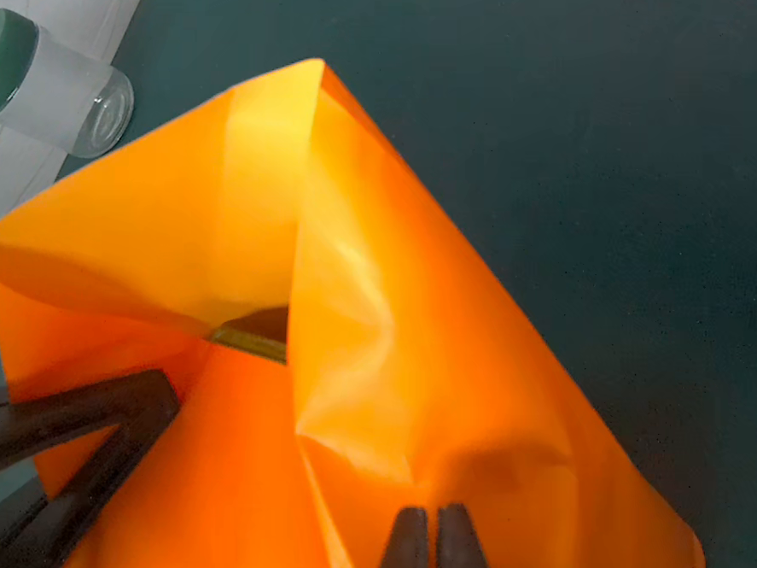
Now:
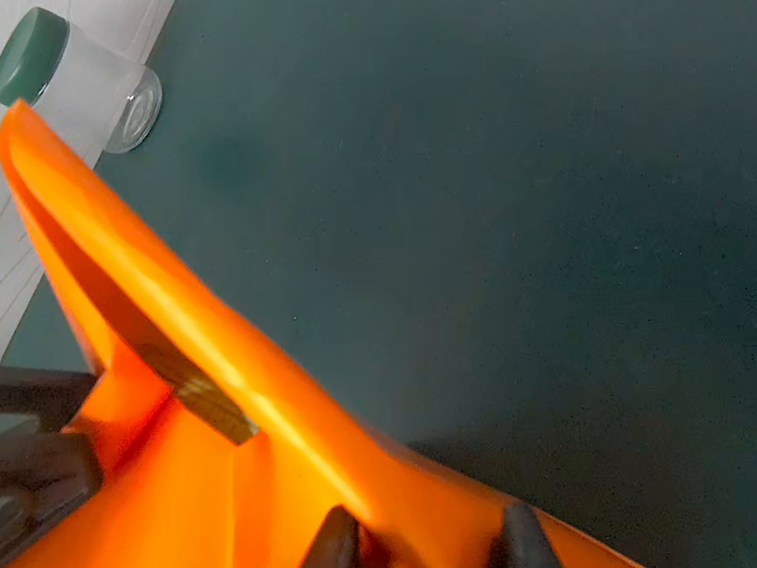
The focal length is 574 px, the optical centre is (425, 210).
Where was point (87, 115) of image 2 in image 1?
[52, 120]
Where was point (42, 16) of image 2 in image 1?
[9, 18]
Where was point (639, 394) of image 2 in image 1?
[653, 364]
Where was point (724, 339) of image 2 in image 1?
[725, 312]
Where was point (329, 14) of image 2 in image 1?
[316, 18]
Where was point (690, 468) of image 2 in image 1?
[702, 425]
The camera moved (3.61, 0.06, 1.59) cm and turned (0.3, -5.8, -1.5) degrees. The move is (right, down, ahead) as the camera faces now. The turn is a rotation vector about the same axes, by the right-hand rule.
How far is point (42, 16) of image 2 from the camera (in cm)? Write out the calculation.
Match in image 1: (9, 18)
Lens distortion: small, but non-square pixels can throw off triangulation
Depth ~ 46.4 cm
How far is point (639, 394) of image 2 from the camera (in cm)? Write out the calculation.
Match in image 1: (653, 364)
Lens distortion: small, but non-square pixels can throw off triangulation
Depth ~ 20.2 cm
